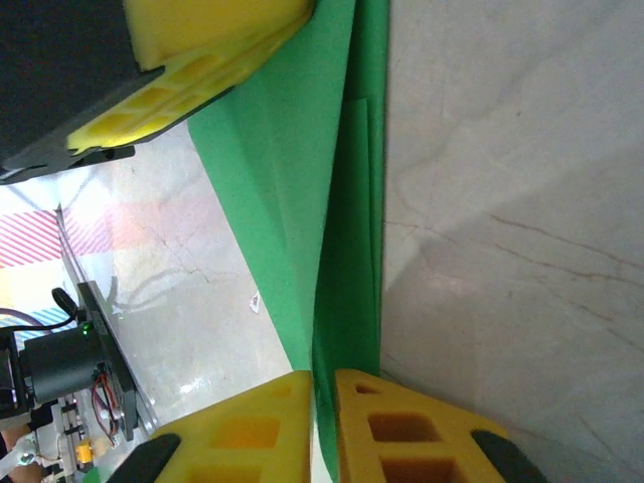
Q: distance between pixel (424, 151) and pixel (361, 300)?
a: 20 millimetres b: 35 millimetres
Answer: b
Q: distance between pixel (421, 181) and pixel (29, 148)?
a: 151 millimetres b: 316 millimetres c: 35 millimetres d: 72 millimetres
Answer: d
Q: distance between pixel (512, 297) and pixel (487, 379)? Give it in mm.
Answer: 16 millimetres
How far off is pixel (361, 300) from whoever took this picture?
a: 384 millimetres b: 88 millimetres c: 183 millimetres
Answer: b
